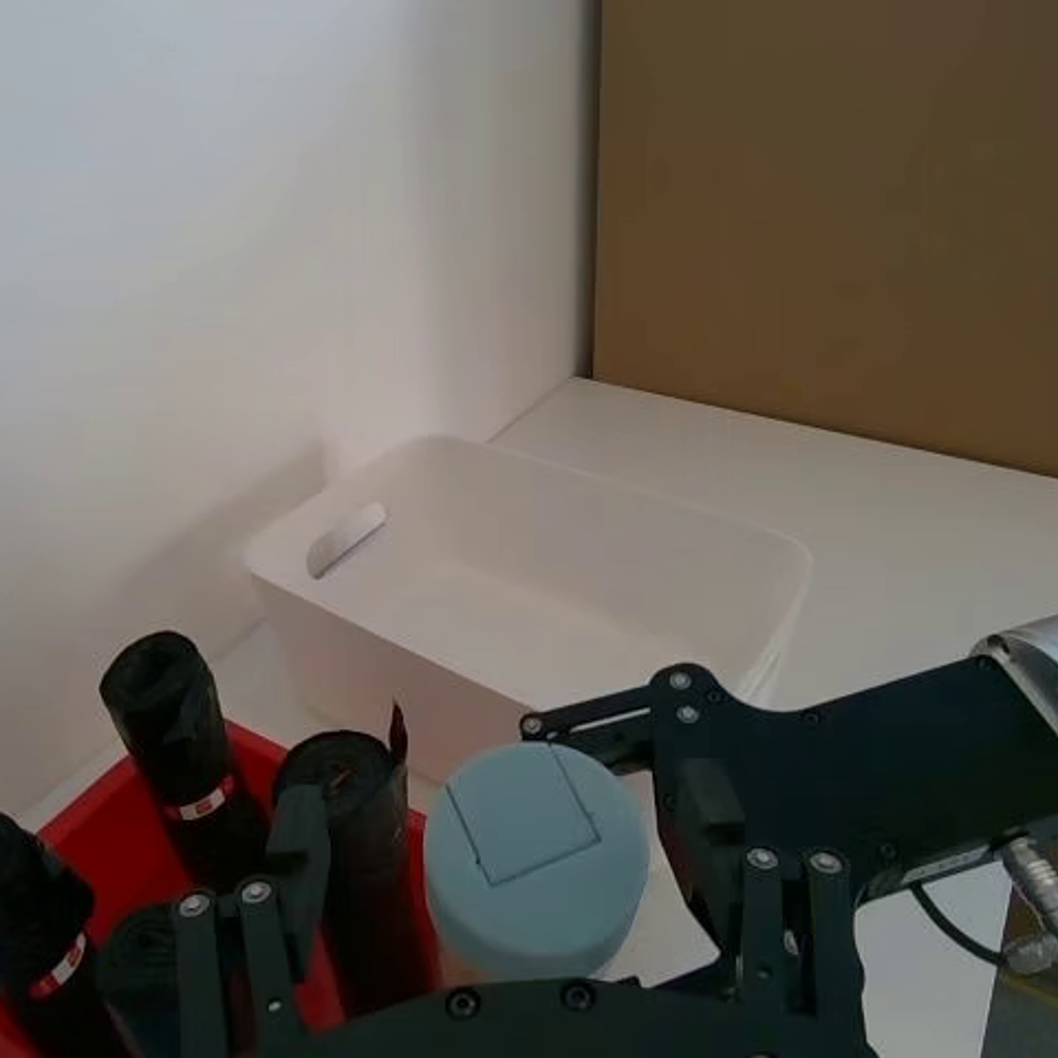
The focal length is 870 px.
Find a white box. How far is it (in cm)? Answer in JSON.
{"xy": [474, 585], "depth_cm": 66.2}
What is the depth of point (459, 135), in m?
0.701
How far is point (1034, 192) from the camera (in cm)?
67.3
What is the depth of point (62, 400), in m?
0.470
